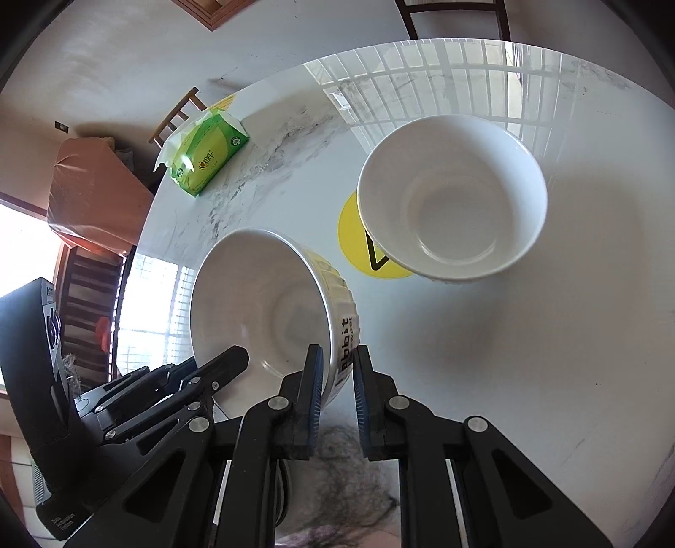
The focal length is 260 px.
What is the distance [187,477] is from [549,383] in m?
0.204

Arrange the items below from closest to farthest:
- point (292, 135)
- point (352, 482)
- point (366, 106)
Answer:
1. point (352, 482)
2. point (366, 106)
3. point (292, 135)

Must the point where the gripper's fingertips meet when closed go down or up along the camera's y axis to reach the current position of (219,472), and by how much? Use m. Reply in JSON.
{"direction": "down", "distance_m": 0.021}

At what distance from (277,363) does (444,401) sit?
0.124 meters

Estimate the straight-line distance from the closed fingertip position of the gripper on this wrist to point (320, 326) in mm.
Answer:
41

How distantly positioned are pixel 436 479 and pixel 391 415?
0.029 m

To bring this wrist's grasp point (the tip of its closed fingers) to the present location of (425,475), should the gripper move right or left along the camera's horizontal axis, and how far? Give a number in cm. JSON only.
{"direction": "right", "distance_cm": 2.0}

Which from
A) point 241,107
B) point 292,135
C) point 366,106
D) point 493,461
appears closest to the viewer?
point 493,461

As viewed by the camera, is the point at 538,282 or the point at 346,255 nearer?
the point at 538,282

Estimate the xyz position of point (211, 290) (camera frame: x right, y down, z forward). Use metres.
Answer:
(-0.079, 0.003, 0.153)

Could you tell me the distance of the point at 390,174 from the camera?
16.3cm

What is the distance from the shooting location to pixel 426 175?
170mm

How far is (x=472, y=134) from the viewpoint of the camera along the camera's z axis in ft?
0.439

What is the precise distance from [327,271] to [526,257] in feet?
0.480

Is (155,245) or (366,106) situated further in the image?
(155,245)

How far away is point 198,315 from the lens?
15.1 centimetres

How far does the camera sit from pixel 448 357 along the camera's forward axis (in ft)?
0.544

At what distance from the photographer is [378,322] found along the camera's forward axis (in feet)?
0.641

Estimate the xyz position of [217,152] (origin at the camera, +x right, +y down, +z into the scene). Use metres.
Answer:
(-0.180, -0.202, 0.327)

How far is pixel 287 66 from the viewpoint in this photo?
2.639ft

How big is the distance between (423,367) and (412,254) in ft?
0.264

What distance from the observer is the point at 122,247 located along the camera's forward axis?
1.630m

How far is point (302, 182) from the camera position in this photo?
0.265 m

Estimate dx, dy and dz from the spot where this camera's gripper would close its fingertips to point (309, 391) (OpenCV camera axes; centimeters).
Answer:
(-1.1, 0.1, -4.3)

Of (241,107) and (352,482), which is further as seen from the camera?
(241,107)

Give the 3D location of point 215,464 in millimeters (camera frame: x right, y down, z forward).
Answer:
(-37, 55, 59)

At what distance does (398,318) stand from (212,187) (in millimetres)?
346
